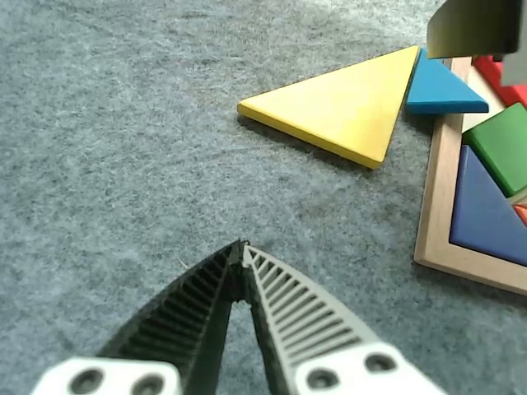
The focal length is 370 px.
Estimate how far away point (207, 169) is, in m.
0.161
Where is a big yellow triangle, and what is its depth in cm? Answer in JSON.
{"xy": [342, 102], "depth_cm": 16.7}
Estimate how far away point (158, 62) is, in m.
0.173
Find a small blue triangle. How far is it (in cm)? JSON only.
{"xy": [440, 86], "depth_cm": 17.0}
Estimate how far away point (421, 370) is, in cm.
14.7
